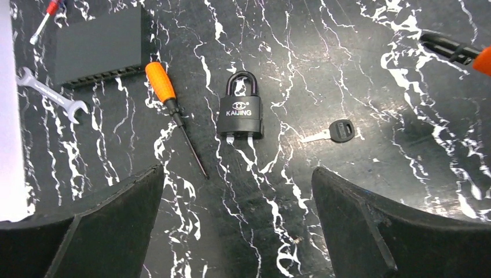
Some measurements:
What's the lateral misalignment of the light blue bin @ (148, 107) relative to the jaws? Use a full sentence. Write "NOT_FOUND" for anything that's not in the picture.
NOT_FOUND
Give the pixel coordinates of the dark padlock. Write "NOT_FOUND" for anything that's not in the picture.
(241, 113)
